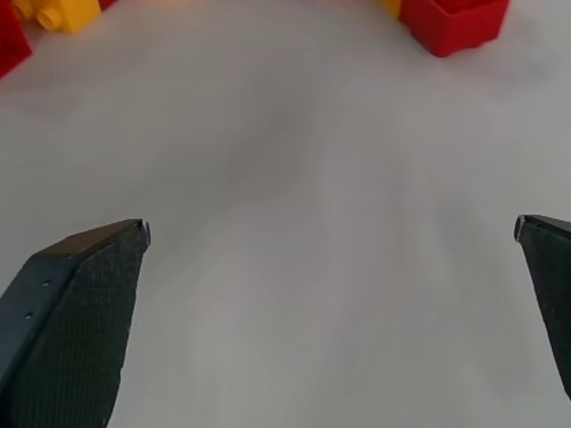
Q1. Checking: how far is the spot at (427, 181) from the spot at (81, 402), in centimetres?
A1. Taking depth into account, the spot at (427, 181) and the spot at (81, 402) are 13.3 centimetres apart.

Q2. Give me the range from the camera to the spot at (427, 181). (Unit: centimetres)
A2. The spot at (427, 181) sits 17.7 centimetres from the camera.

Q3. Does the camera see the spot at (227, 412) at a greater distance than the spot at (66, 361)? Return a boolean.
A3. True

